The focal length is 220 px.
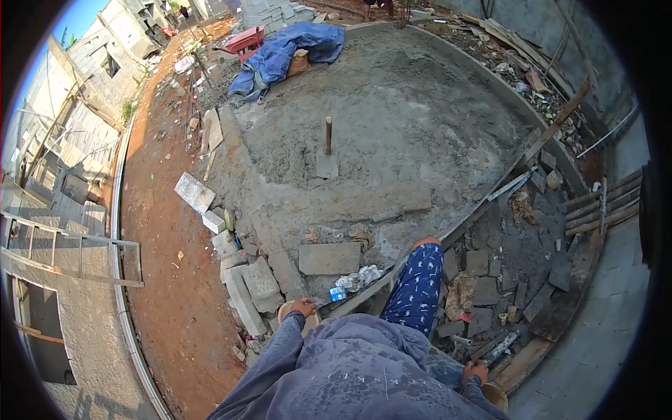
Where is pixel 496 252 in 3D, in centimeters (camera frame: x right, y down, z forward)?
(130.9, 28.4, 129.1)

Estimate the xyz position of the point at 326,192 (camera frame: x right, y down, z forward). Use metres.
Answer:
(-0.019, -0.161, 1.494)

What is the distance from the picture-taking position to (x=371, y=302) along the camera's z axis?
1401 millimetres

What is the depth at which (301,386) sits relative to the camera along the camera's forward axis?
0.234 metres

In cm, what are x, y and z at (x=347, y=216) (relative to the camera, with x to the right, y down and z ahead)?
(12.4, 0.0, 146.9)

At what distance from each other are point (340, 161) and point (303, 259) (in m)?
0.804

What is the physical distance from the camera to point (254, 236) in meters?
1.636

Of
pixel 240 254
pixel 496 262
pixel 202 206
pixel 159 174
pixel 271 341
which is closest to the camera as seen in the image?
pixel 271 341

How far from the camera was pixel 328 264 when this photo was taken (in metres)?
1.361

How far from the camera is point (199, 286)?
1668 mm

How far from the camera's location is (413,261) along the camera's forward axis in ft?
2.044

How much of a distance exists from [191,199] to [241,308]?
4.255ft

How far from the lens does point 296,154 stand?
1.597 meters

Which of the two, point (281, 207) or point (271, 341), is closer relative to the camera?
point (271, 341)

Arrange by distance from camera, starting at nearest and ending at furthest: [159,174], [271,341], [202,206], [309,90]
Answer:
1. [271,341]
2. [202,206]
3. [309,90]
4. [159,174]

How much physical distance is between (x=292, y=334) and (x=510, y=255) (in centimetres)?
167.8

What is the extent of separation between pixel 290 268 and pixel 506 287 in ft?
5.357

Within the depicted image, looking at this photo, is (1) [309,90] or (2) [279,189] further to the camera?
(1) [309,90]

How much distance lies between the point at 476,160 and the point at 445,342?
1.526 metres

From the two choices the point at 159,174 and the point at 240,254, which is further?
the point at 159,174

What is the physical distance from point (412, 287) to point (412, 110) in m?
1.839

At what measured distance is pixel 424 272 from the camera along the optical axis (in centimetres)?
57.8

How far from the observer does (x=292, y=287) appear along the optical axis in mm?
1366
